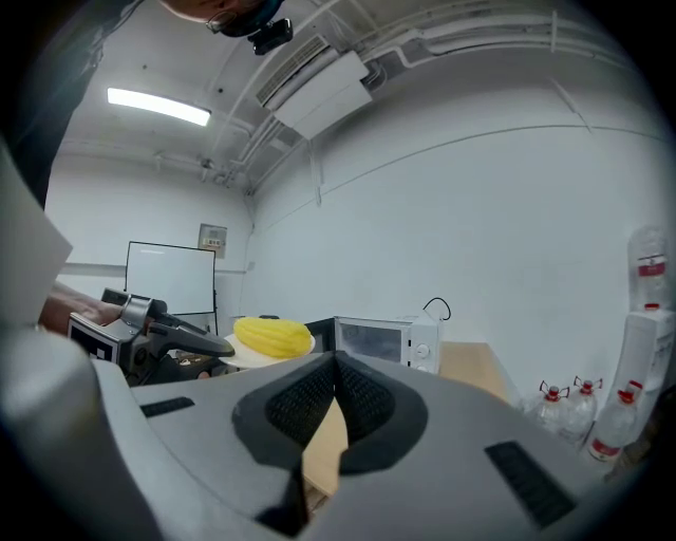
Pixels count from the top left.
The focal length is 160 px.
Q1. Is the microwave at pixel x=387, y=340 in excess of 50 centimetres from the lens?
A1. Yes.

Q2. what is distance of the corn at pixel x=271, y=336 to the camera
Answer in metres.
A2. 0.201 metres.

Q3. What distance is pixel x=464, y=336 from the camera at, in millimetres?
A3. 737 millimetres.

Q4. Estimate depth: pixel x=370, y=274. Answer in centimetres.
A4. 114.2 centimetres.

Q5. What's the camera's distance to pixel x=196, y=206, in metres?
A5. 1.878 metres.

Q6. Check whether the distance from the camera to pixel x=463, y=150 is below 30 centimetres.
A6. No.

